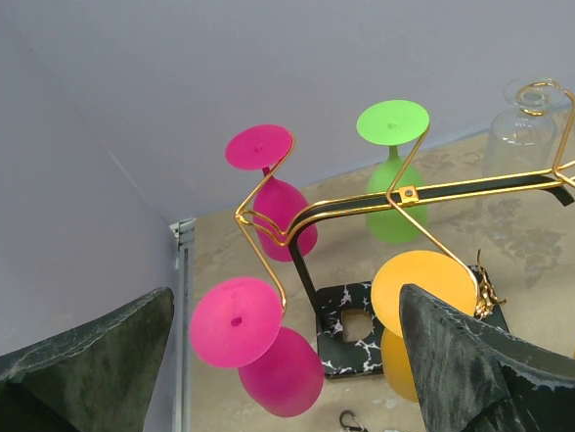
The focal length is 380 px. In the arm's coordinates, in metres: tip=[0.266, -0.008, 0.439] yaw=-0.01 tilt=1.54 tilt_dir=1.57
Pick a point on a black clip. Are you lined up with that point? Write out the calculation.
Black clip: at (358, 427)
Where the gripper would land if lowered straight down: below the picture
Error right in the picture ≈ -0.016 m
Error up in the picture ≈ 0.046 m
Picture right, in the arm's axes = (cos(yaw), sin(yaw)) = (cos(-0.01), sin(-0.01)) = (1.000, -0.010)
Picture up, in the arm's axes = (-sin(yaw), cos(yaw)) = (0.010, 1.000)
Move = error right × picture right + error up × picture up = -0.016 × (1.000, -0.010) + 0.046 × (0.010, 1.000) = (-0.016, 0.046) m
Target = tip + move = (0.266, -0.008) + (-0.016, 0.046) = (0.250, 0.038) m
Distance to move = √((-0.016)² + 0.046²) = 0.049 m
Lined up (within 0.02 m)? 0.049 ≥ 0.02, so no
